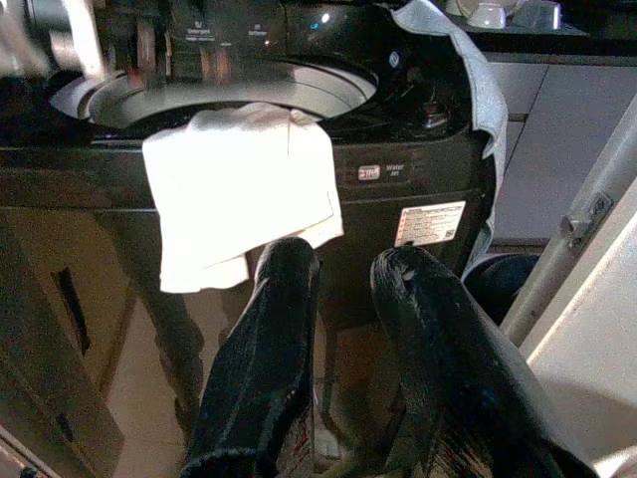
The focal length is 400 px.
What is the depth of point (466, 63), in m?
0.365
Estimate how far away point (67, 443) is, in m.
0.639
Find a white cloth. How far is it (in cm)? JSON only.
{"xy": [242, 178], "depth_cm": 32.0}
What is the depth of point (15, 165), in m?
0.325
